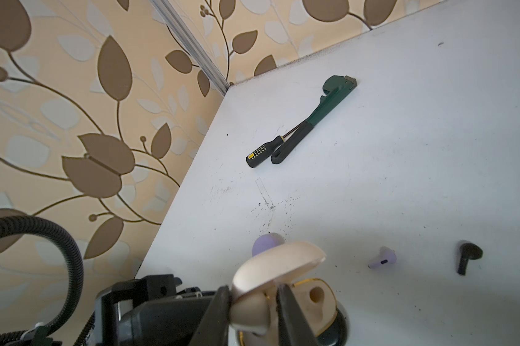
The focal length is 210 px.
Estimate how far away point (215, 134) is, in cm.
65.7
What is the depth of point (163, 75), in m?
0.654
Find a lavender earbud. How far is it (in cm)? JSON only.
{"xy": [382, 258], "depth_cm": 24.9}
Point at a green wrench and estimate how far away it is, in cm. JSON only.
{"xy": [311, 125], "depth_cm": 42.4}
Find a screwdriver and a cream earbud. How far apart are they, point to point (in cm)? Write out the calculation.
Screwdriver: at (262, 152), depth: about 44.8 cm
Cream earbud: at (250, 313), depth: about 9.2 cm
Gap across the image: about 11.1 cm
Depth gap = 44.8 - 9.2 = 35.6 cm
Distance = sqrt(gap across the image^2 + depth gap^2) = sqrt(11.1^2 + 35.6^2) = 37.3 cm
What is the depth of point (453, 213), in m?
0.241
